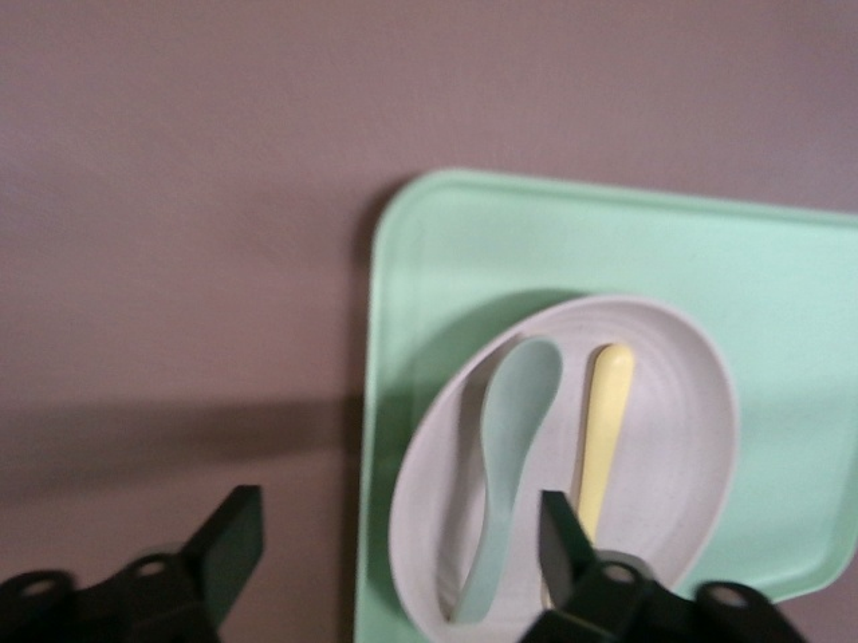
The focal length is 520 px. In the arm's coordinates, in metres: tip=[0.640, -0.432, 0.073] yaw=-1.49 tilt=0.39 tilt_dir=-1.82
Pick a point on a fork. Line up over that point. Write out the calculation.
Fork: at (603, 429)
Going straight down, the gripper lands at: (350, 435)
Offset right in the image ≈ 0.128 m
Offset up in the image ≈ -0.013 m
Image right, in the arm's axes = (cos(yaw), sin(yaw)) = (cos(-1.49), sin(-1.49)) = (0.081, -0.997)
Image up, in the arm's axes = (-sin(yaw), cos(yaw)) = (0.997, 0.081)
Move = offset right × image right + offset up × image up = 0.128 × (0.081, -0.997) + (-0.013) × (0.997, 0.081) = (-0.003, -0.129) m
Target = tip + move = (0.640, -0.432) + (-0.003, -0.129) = (0.637, -0.561) m
Distance to move = √((-0.003)² + (-0.129)²) = 0.129 m
Lined up before moving (within 0.02 m)? 0.129 ≥ 0.02, so no
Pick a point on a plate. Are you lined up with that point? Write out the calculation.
Plate: at (672, 441)
Going straight down, the gripper lands at: (350, 435)
Offset right in the image ≈ 0.179 m
Offset up in the image ≈ -0.031 m
Image right, in the arm's axes = (cos(yaw), sin(yaw)) = (cos(-1.49), sin(-1.49)) = (0.081, -0.997)
Image up, in the arm's axes = (-sin(yaw), cos(yaw)) = (0.997, 0.081)
Move = offset right × image right + offset up × image up = 0.179 × (0.081, -0.997) + (-0.031) × (0.997, 0.081) = (-0.016, -0.181) m
Target = tip + move = (0.640, -0.432) + (-0.016, -0.181) = (0.624, -0.613) m
Distance to move = √((-0.016)² + (-0.181)²) = 0.182 m
Lined up (within 0.02 m)? 0.182 ≥ 0.02, so no
